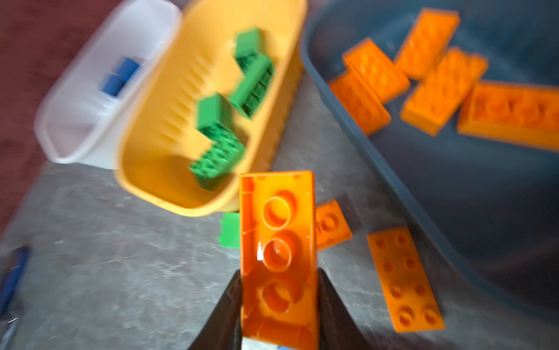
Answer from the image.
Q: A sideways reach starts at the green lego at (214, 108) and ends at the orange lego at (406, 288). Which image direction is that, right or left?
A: Right
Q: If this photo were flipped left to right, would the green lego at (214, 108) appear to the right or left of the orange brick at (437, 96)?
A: Right
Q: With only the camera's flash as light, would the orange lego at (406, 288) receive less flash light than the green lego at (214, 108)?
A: No
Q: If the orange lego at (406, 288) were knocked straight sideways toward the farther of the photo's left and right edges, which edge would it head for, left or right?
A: Left
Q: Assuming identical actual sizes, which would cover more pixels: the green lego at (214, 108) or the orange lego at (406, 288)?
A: The orange lego
